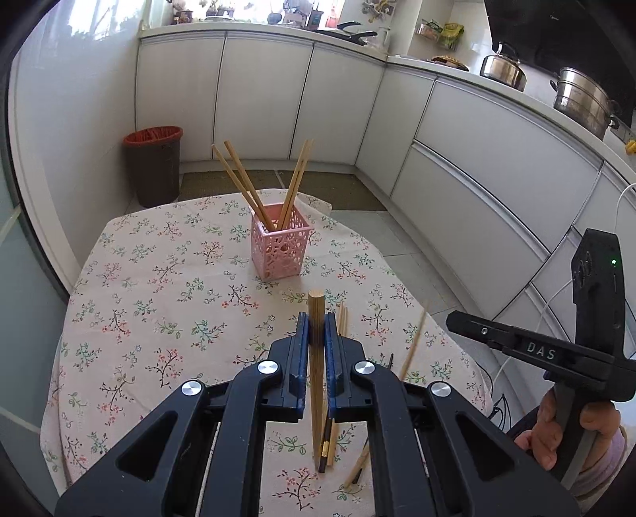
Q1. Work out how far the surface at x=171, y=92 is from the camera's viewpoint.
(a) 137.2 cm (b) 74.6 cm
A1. b

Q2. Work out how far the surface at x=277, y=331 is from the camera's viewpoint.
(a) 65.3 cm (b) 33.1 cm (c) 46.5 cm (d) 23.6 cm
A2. b

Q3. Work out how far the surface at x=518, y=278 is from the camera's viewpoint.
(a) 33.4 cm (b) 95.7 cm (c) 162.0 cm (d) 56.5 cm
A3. d

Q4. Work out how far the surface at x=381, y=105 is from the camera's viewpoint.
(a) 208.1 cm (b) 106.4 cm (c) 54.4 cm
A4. b

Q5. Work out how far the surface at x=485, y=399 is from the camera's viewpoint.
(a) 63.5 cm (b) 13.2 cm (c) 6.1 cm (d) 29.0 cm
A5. d

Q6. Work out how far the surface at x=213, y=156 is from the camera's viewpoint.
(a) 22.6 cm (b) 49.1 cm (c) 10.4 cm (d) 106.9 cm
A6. d

